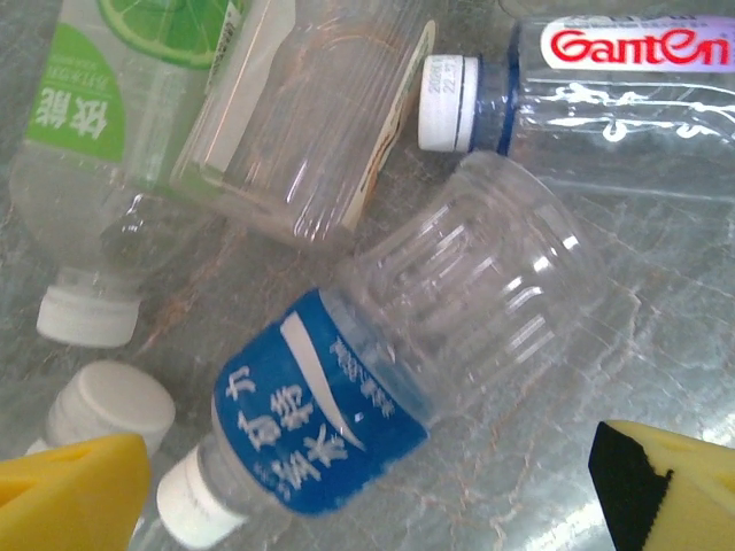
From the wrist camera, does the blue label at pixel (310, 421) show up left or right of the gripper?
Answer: Looks like left.
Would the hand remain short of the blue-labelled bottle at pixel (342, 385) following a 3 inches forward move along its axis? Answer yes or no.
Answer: no
